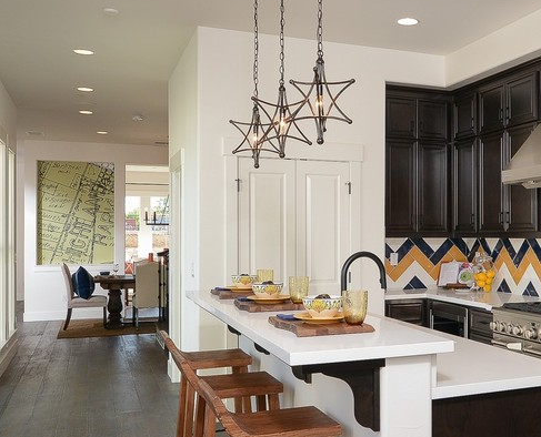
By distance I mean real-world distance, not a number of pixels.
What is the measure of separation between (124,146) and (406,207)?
7.14 metres

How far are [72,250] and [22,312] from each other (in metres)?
1.22

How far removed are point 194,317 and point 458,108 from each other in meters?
2.74

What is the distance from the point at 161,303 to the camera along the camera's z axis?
31.7 feet

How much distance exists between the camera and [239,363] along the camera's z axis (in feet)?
11.1

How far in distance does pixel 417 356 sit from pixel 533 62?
328 centimetres

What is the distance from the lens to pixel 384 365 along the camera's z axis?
2026 mm

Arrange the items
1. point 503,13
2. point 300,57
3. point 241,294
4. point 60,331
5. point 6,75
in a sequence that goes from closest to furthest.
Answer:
1. point 241,294
2. point 503,13
3. point 300,57
4. point 6,75
5. point 60,331

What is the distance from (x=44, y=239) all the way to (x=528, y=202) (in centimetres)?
864

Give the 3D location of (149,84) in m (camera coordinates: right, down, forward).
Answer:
(-1.21, -1.36, 7.30)

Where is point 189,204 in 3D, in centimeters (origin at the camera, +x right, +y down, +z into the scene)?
(-60, -10, 540)

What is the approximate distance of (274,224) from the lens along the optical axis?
5153mm

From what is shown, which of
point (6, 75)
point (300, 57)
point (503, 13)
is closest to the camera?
point (503, 13)

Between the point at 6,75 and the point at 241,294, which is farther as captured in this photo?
the point at 6,75

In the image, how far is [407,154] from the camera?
559cm

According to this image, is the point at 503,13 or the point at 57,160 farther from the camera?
the point at 57,160

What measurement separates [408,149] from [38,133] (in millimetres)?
7050

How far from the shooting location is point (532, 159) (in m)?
4.31

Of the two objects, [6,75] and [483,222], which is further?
[6,75]

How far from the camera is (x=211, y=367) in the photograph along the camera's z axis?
330 centimetres

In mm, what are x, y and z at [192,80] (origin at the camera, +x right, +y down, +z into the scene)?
(-565, -1036, 5320)

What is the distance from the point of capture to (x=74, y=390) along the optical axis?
19.8 feet

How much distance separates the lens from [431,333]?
230 centimetres
